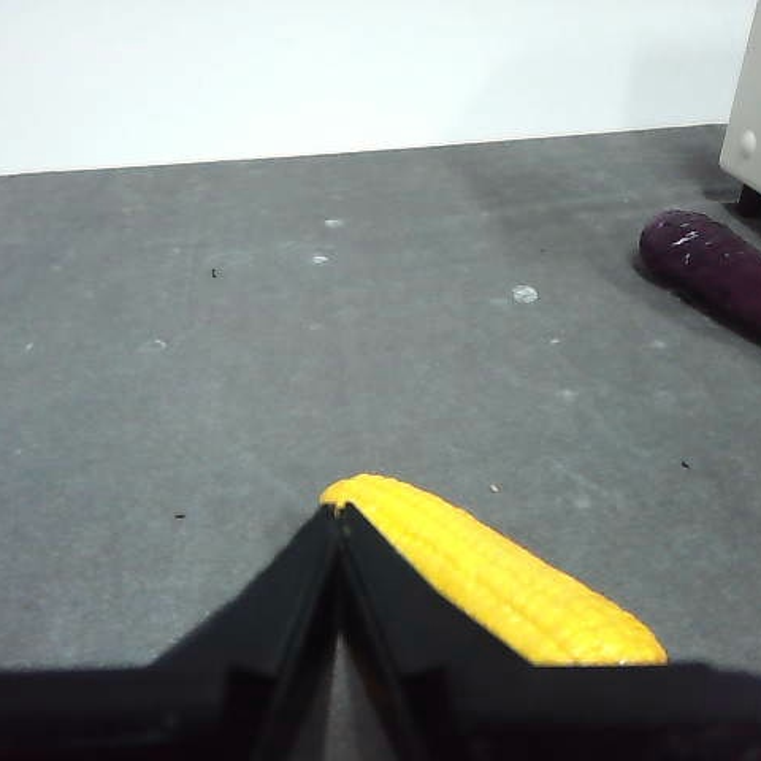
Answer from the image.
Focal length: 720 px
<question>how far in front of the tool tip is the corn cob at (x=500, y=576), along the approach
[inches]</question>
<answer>3.0 in</answer>
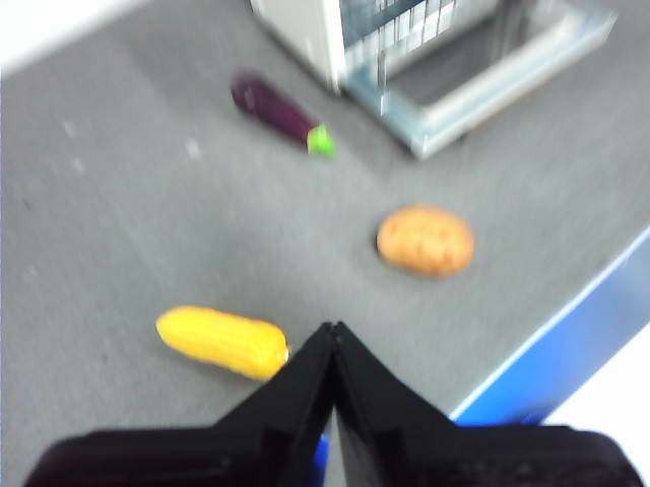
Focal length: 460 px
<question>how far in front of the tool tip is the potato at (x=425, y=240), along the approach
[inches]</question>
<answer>11.9 in</answer>
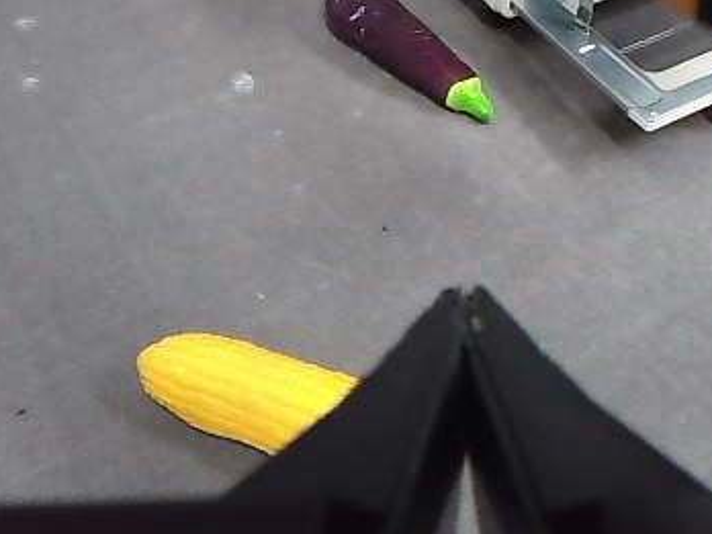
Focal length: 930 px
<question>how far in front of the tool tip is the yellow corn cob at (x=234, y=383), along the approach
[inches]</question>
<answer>10.8 in</answer>
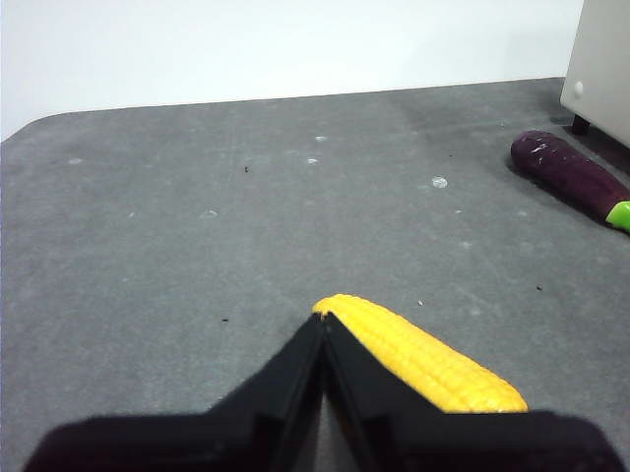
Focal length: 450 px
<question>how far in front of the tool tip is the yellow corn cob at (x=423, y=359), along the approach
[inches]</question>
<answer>2.9 in</answer>
